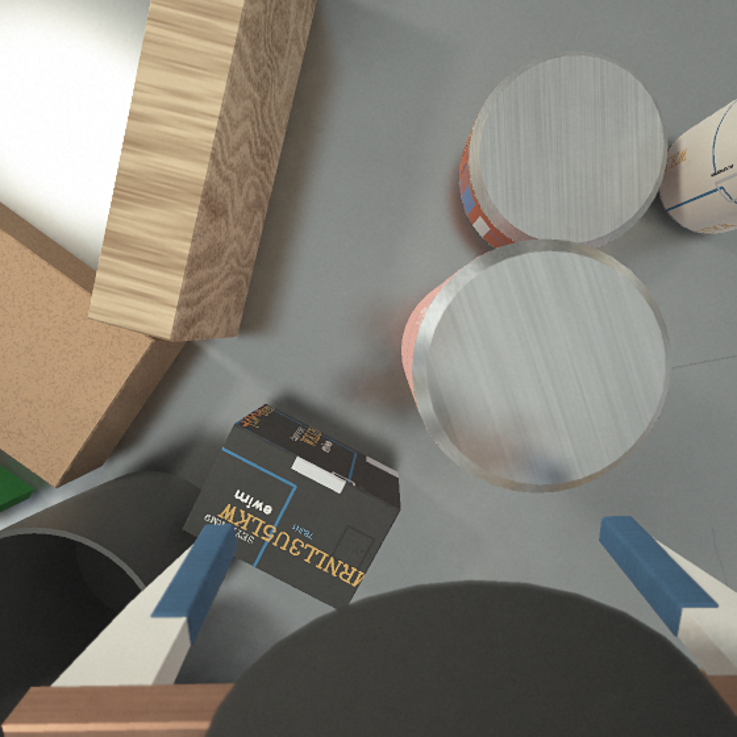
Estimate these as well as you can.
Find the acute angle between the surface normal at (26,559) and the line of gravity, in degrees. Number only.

86

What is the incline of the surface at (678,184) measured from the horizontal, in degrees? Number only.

90

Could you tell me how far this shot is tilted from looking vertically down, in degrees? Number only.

6

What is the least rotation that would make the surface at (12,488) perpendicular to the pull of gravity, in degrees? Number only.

90

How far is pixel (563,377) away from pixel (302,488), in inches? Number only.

4.7

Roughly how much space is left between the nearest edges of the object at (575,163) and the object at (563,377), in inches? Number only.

0.5

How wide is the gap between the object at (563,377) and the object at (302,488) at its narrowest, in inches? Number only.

1.6

